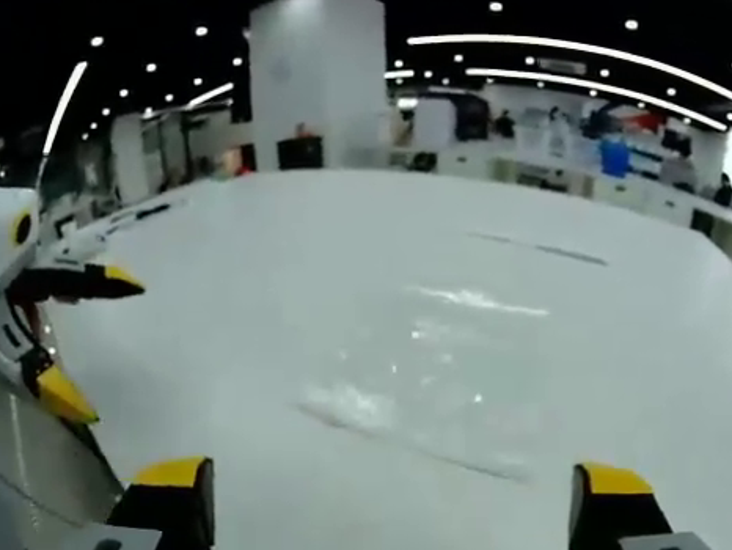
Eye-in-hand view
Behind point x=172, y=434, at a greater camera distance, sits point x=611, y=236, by 15 inches.
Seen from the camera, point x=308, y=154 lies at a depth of 97 inches.
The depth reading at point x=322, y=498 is 6 inches.
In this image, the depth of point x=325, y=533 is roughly 5 inches.
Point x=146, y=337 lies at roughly 12 inches from the camera.
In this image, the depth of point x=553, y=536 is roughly 5 inches.
